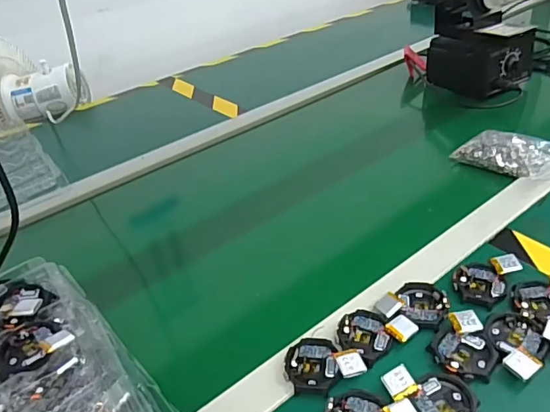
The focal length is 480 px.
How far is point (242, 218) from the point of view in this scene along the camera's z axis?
35.56 inches

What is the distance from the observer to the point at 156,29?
2.182m

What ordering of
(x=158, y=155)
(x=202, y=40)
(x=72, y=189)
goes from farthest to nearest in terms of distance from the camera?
(x=202, y=40)
(x=158, y=155)
(x=72, y=189)

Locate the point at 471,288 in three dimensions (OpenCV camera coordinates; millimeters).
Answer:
(191, 81, 467)

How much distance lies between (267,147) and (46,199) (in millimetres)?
394

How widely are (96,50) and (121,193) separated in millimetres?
1442

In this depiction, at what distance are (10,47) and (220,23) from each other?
1378 millimetres

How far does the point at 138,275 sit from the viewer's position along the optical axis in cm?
76.5

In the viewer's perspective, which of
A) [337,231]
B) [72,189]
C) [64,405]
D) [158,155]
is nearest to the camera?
[64,405]

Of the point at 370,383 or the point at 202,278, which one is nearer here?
the point at 370,383

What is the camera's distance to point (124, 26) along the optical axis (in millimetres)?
2088

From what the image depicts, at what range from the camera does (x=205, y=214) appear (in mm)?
885

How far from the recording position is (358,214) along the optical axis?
3.360 feet

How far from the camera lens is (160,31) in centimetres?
219.4

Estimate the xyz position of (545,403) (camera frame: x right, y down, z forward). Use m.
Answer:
(0.210, 0.154, 0.374)

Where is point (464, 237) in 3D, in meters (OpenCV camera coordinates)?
(0.211, 0.035, 0.536)

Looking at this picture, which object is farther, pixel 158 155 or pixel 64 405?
pixel 158 155

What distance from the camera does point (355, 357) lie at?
0.402 m

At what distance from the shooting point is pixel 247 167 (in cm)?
90.4

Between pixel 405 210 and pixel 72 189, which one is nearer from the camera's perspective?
pixel 72 189

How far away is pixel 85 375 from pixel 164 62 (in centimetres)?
206.1

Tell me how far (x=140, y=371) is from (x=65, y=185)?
40.7 centimetres

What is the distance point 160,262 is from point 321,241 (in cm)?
35.0
